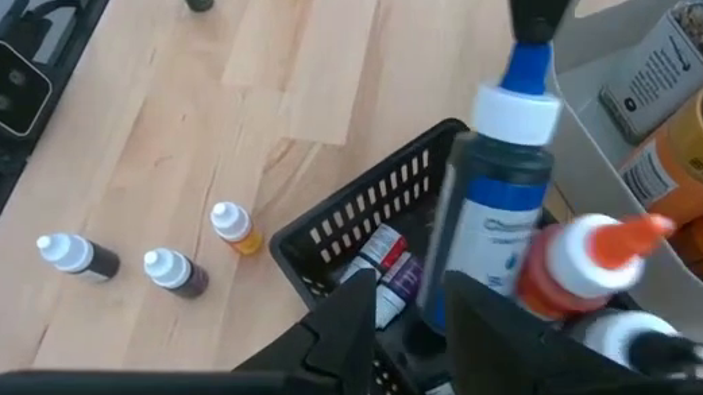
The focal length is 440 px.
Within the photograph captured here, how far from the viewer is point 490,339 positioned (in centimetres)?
7.1

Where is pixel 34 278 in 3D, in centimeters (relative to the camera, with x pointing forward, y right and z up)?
(25.5, -17.9, -4.6)

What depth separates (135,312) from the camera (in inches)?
9.59

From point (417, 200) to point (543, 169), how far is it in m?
0.115

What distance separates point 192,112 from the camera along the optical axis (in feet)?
0.960

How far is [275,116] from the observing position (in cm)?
28.8

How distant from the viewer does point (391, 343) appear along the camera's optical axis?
0.226m

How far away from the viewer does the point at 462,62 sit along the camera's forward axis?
0.297 m

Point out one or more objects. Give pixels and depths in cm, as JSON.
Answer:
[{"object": "orange-tipped bottle", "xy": [572, 264], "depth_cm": 13.8}]

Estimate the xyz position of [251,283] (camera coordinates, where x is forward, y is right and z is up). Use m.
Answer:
(0.246, -0.055, -0.048)

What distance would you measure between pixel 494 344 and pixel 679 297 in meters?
0.176

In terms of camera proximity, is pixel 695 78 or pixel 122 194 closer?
pixel 695 78

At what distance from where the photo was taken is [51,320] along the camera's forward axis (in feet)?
0.802

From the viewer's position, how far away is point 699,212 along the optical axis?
0.198 meters

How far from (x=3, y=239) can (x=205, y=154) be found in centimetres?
12.5

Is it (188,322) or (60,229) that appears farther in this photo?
(60,229)

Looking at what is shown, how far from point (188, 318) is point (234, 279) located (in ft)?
0.103

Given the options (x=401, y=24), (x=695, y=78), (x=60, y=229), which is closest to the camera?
(x=695, y=78)
